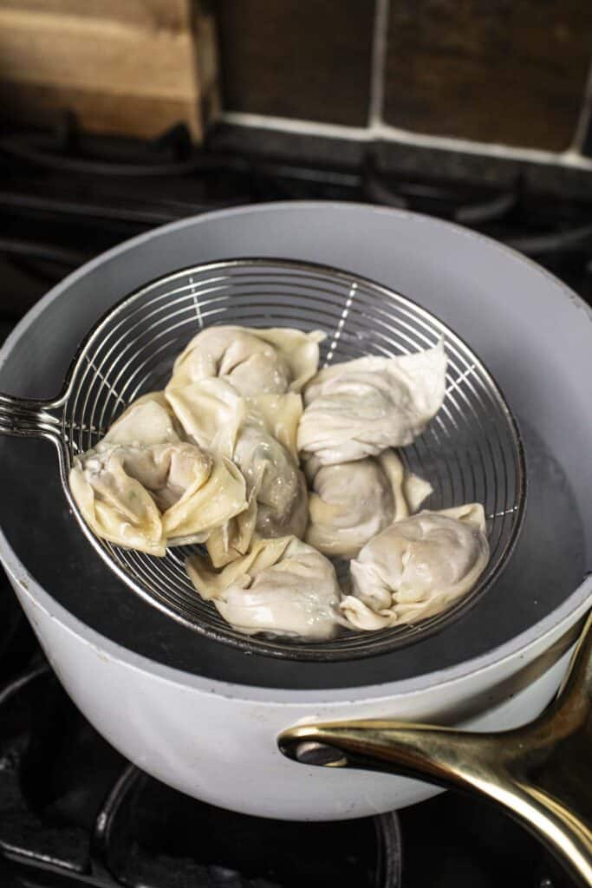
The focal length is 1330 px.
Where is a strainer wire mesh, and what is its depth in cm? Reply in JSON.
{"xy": [354, 330], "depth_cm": 48.5}
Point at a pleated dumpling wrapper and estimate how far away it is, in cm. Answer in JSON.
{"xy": [252, 456], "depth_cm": 39.8}
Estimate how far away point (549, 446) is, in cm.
44.5
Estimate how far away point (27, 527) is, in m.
0.43
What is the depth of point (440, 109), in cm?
54.9
